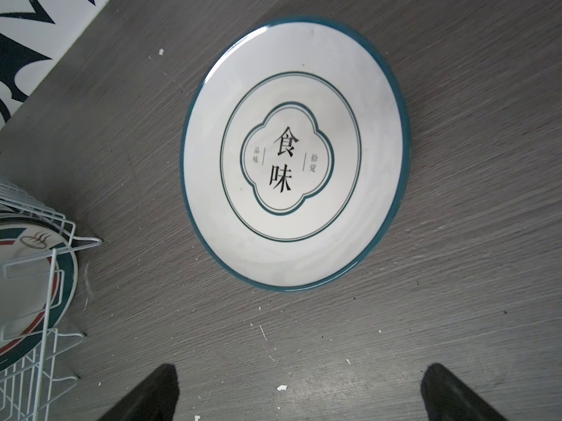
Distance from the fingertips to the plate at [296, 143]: 7.0 inches.
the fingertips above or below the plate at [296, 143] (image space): Below.
